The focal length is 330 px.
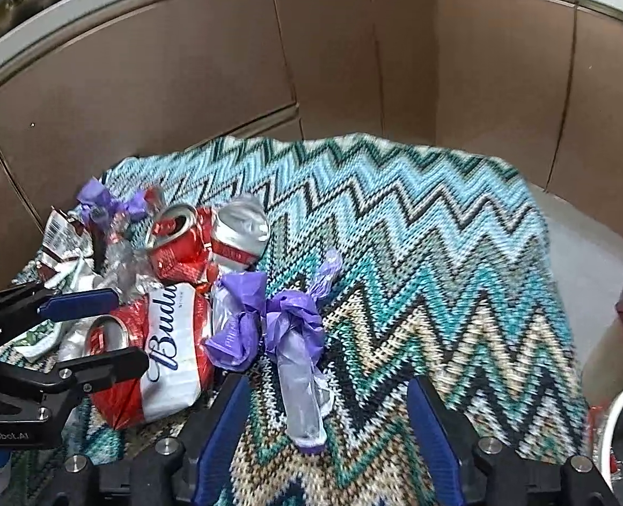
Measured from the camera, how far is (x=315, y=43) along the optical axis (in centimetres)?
64.7

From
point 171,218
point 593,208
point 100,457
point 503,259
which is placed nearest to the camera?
point 100,457

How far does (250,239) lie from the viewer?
0.260m

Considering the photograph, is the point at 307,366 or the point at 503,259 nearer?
the point at 307,366

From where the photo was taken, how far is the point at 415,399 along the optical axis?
0.330 feet

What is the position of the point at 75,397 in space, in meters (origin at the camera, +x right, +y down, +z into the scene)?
(-0.114, 0.063, 0.116)

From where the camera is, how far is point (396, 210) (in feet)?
0.914

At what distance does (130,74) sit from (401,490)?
2.082 ft

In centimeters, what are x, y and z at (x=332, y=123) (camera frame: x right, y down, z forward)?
(5.1, -33.4, 80.1)

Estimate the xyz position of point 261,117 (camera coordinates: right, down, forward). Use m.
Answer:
(-0.108, -0.292, 0.665)

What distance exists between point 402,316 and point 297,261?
0.092 m

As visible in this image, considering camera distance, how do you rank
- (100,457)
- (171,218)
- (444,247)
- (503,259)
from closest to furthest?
(100,457), (503,259), (444,247), (171,218)

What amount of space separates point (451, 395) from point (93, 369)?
18.8 cm

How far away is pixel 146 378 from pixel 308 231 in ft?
0.555

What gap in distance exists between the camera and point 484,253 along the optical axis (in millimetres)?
224

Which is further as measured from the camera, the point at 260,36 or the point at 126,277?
the point at 260,36

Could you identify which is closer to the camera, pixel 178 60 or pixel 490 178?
pixel 490 178

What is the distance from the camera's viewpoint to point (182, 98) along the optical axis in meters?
0.529

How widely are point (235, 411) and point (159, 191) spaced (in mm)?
254

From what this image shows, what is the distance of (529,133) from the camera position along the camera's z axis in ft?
2.724

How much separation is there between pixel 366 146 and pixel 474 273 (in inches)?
8.16

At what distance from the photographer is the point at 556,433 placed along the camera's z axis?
0.394 feet

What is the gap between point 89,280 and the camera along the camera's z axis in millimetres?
239
